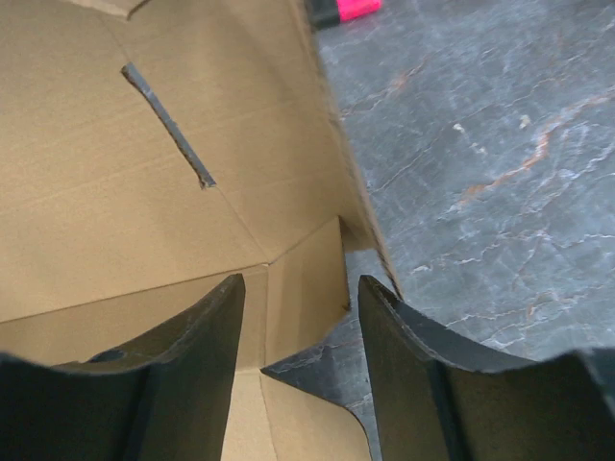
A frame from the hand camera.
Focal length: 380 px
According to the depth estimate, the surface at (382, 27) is 29.4 centimeters from the camera.
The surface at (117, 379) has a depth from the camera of 5.0 centimeters.
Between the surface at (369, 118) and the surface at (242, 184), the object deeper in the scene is the surface at (369, 118).
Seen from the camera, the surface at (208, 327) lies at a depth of 9.4 centimeters.
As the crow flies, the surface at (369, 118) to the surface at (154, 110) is 17.5 centimeters.
